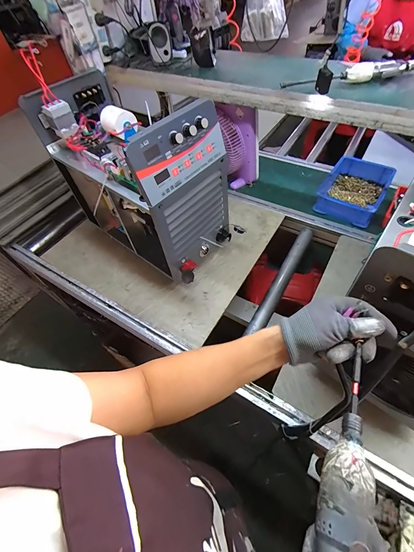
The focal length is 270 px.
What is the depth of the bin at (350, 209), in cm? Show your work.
Endpoints: (363, 160), (341, 221)
Real size ≈ 25.0 cm
Size in the image = √((363 - 341)² + (221 - 160)²) = 65 px
Distance = focal length · real size / size in the image = 270 · 25.0 / 65 = 103.8 cm
